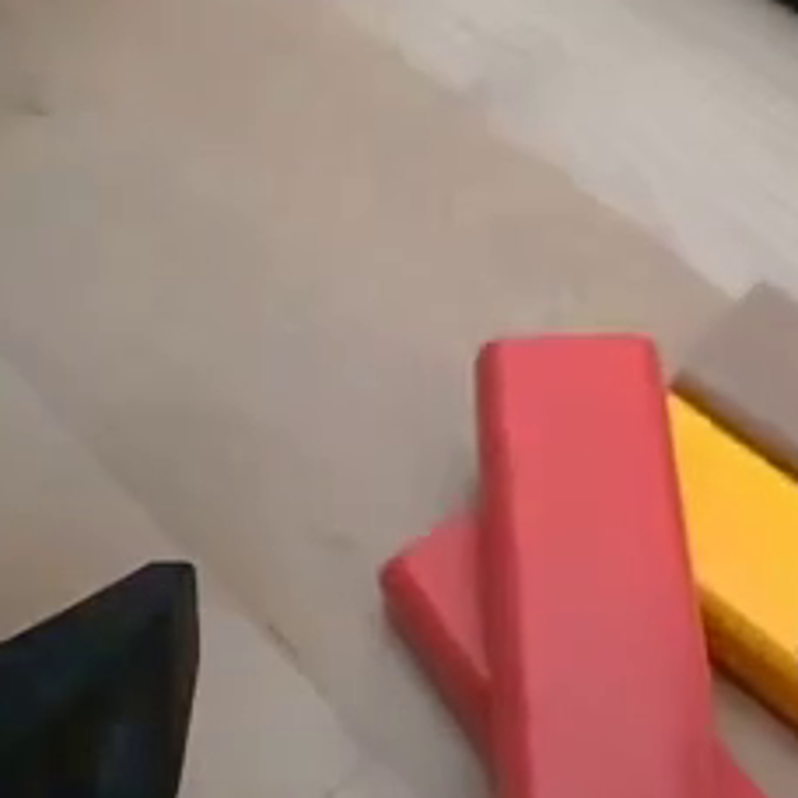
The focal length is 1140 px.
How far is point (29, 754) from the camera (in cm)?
6.8
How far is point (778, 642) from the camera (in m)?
0.144
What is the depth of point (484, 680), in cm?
14.4
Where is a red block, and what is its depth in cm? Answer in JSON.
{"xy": [603, 715], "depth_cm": 12.5}
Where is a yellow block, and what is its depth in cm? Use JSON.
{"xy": [768, 537], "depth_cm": 15.1}
